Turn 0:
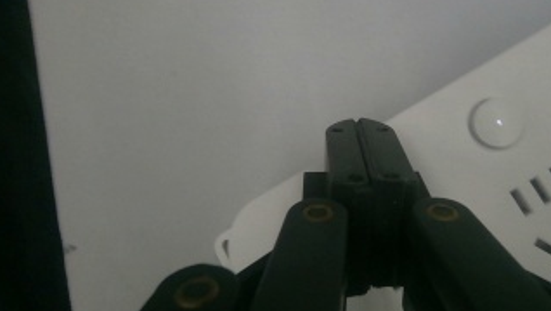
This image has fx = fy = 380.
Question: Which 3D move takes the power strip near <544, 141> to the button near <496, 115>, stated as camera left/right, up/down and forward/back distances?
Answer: Left 1.4 cm, up 0.8 cm, forward 0.1 cm

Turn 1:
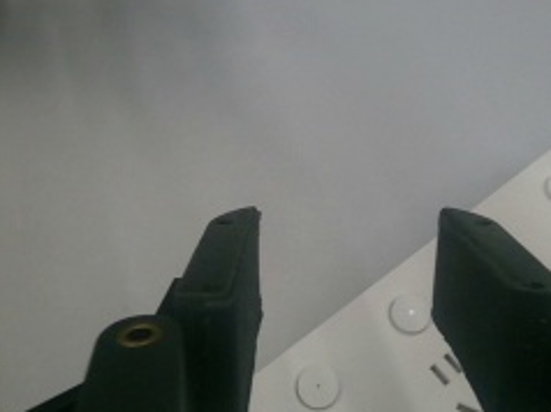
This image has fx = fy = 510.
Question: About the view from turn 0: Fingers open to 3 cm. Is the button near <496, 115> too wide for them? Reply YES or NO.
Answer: NO

